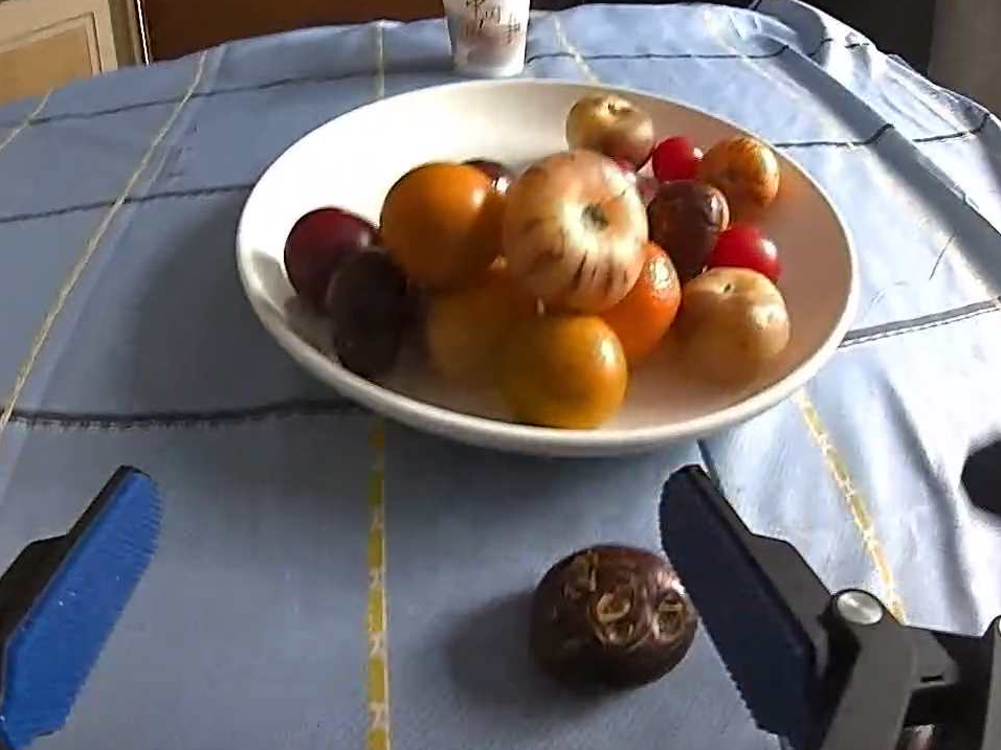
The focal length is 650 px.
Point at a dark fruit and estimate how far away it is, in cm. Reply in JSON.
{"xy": [321, 240], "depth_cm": 22.5}
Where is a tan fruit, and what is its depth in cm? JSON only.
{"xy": [734, 320], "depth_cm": 18.6}
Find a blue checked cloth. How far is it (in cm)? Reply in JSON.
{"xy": [42, 320], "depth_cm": 27.6}
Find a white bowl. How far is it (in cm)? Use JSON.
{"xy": [351, 159], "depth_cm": 31.6}
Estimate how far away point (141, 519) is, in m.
0.102
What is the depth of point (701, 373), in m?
0.193
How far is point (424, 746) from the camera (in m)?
0.135
